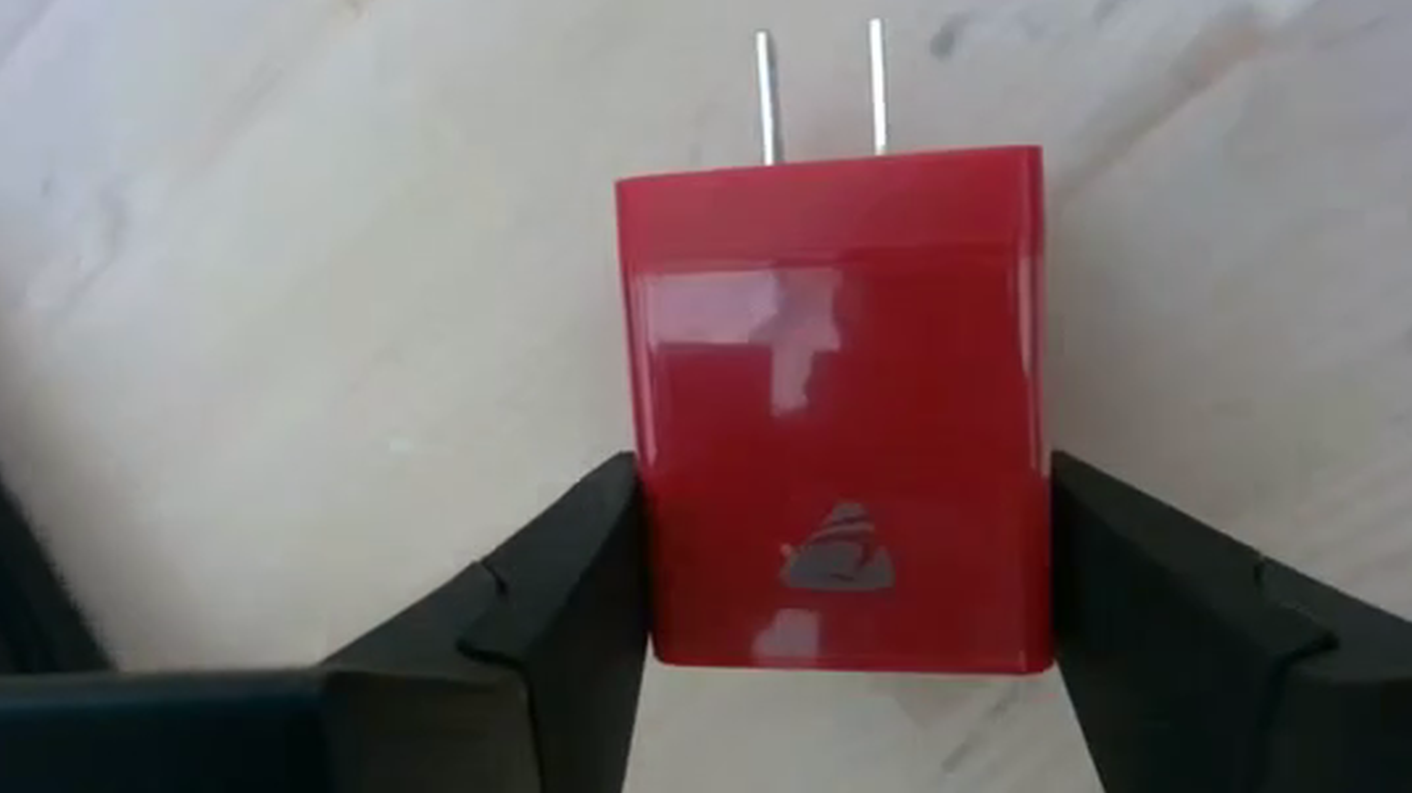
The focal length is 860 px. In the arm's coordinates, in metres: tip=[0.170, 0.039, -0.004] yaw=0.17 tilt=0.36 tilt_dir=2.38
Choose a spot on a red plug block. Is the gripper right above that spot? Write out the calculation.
Red plug block: pixel (833, 443)
Where the gripper would land: (834, 482)
Error right in the image ≈ 0.003 m
Error up in the image ≈ 0.009 m
Image right, in the arm's axes = (cos(yaw), sin(yaw)) = (cos(0.17), sin(0.17)) = (0.986, 0.169)
Image up, in the arm's axes = (-sin(yaw), cos(yaw)) = (-0.169, 0.986)
Move = error right * image right + error up * image up = 0.003 * (0.986, 0.169) + 0.009 * (-0.169, 0.986) = (0.001, 0.009) m
Target = tip + move = (0.170, 0.039) + (0.001, 0.009) = (0.171, 0.048) m
Distance to move = sqrt(0.001^2 + 0.009^2) = 0.009 m
Lined up (within 0.02 m)? 0.009 < 0.02, so yes
